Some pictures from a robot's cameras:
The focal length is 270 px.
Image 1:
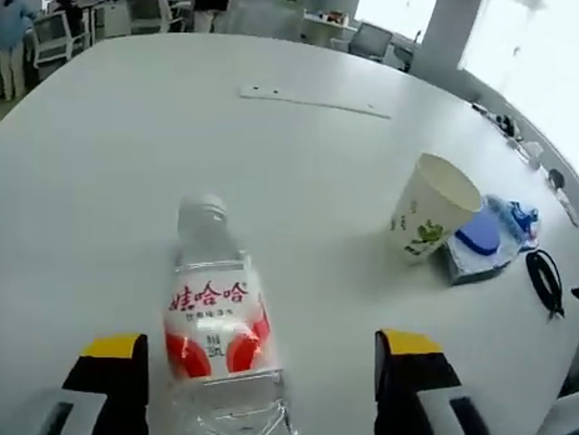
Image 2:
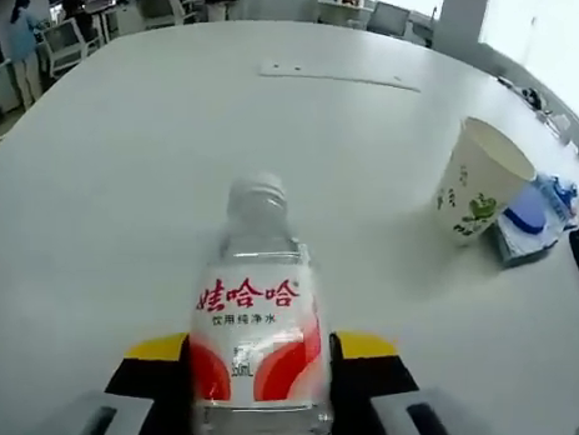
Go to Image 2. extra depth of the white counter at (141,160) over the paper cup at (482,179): 7 centimeters
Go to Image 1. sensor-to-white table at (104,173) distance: 20 centimeters
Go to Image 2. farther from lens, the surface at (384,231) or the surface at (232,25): the surface at (232,25)
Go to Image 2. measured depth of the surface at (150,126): 23 centimeters
